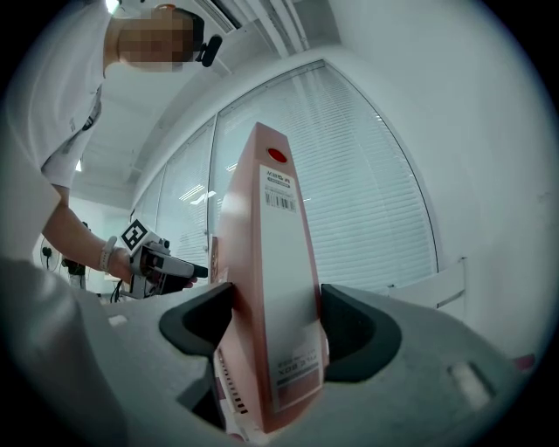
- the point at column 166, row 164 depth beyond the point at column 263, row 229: 126.9 centimeters.
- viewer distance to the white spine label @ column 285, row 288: 7.4 centimeters.
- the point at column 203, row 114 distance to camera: 112.5 centimeters.
